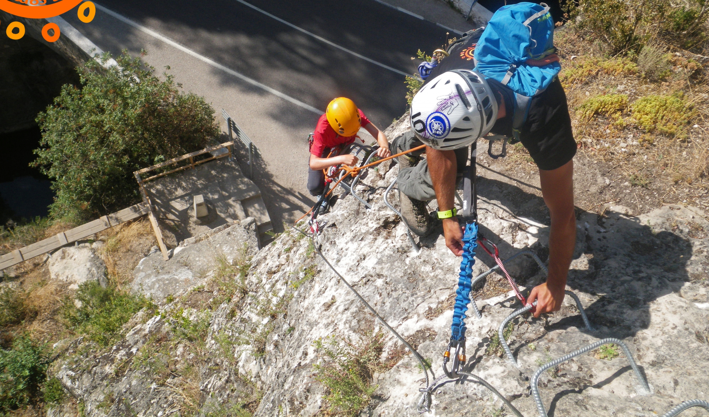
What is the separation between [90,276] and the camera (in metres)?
8.07

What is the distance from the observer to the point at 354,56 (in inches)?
461

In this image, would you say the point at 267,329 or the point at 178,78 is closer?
the point at 267,329

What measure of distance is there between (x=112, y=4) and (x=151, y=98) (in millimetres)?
5805

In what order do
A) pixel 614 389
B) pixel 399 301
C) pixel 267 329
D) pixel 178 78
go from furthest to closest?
pixel 178 78, pixel 267 329, pixel 399 301, pixel 614 389

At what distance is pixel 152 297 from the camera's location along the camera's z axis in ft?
22.0

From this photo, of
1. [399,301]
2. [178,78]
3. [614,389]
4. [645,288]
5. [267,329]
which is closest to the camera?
[614,389]

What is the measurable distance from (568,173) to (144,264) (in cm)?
806

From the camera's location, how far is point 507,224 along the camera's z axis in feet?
11.9

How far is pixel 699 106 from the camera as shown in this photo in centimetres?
401

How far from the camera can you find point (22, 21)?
11641mm

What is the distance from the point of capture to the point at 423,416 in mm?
2549

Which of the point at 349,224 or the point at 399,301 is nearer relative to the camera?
the point at 399,301

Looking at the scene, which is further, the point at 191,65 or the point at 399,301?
the point at 191,65

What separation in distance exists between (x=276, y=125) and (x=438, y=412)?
29.4 ft

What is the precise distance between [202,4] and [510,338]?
13697 millimetres

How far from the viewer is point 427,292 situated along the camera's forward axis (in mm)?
3408

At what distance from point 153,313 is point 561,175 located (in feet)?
19.0

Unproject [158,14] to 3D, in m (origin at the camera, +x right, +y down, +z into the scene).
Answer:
(-6.04, -5.96, 11.96)

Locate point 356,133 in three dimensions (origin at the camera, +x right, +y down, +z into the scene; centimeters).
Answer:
(2, -96, 497)

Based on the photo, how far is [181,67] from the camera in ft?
35.6

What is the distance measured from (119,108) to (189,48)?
12.0 feet

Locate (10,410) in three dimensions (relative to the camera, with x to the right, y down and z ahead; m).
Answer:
(-5.72, 3.36, 6.47)
